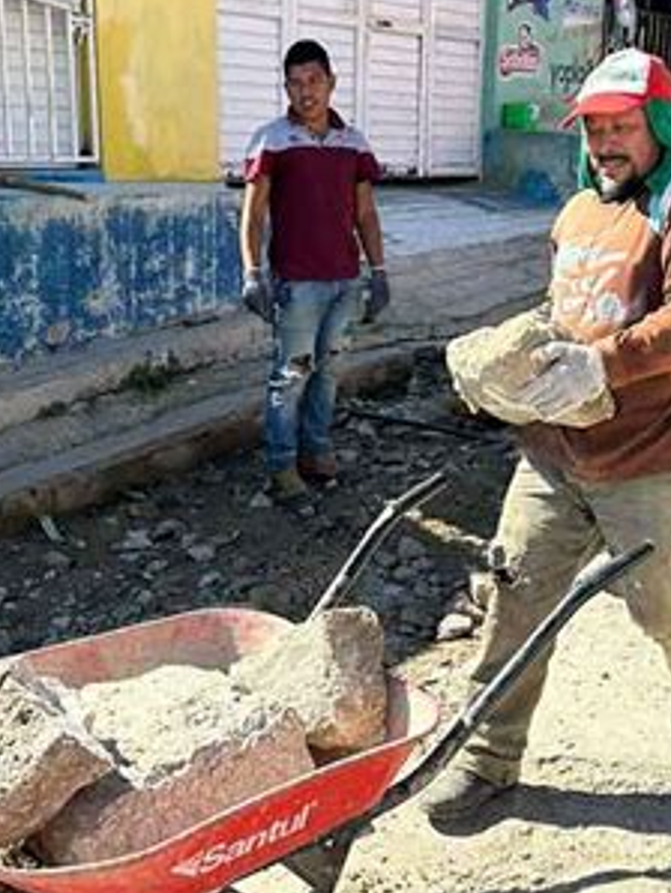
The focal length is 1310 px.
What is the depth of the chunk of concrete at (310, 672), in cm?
263.1
